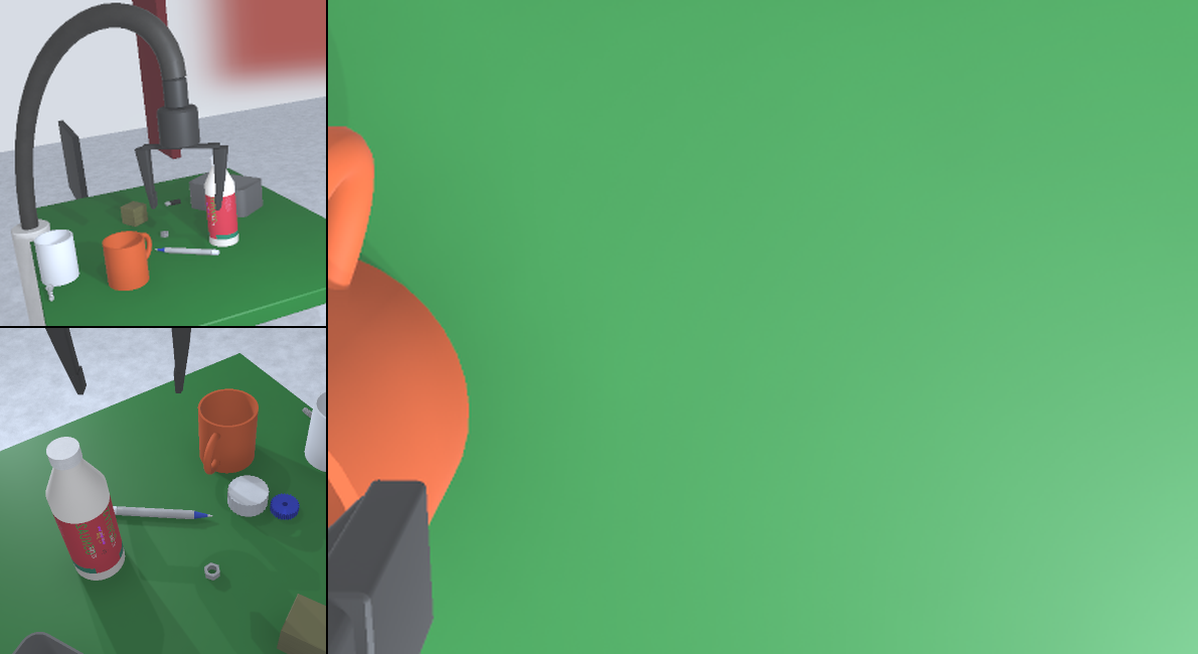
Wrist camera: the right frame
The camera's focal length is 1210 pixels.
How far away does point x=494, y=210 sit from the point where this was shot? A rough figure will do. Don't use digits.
Twenty-seven centimetres
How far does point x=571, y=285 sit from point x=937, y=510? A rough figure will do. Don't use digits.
Ten centimetres
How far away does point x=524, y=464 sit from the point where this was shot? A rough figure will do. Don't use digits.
Twenty-nine centimetres
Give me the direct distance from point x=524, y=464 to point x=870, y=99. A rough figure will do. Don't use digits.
Twelve centimetres
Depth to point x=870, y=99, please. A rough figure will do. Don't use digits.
Twenty-seven centimetres
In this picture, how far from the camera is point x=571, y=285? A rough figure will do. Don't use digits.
Twenty-seven centimetres
